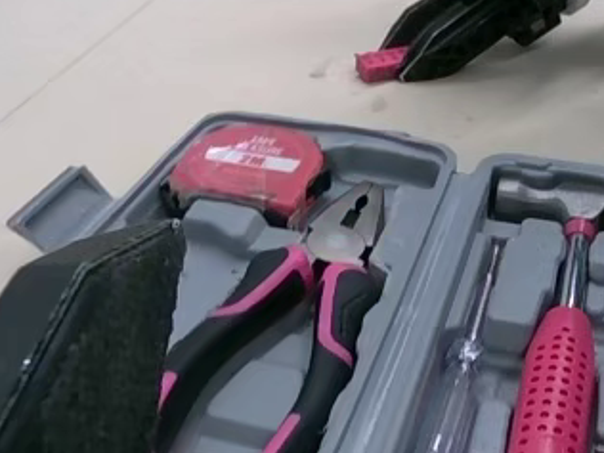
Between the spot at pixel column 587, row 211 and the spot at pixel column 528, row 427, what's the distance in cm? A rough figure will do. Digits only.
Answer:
11
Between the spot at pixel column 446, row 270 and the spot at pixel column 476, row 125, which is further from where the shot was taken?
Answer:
spot at pixel column 476, row 125
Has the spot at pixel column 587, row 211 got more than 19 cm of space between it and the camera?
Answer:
yes
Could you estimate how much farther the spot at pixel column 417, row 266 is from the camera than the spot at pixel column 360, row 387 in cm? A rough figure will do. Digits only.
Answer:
4
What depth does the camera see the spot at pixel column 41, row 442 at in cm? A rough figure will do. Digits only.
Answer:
6
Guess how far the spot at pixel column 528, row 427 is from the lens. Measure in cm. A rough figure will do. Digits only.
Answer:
20
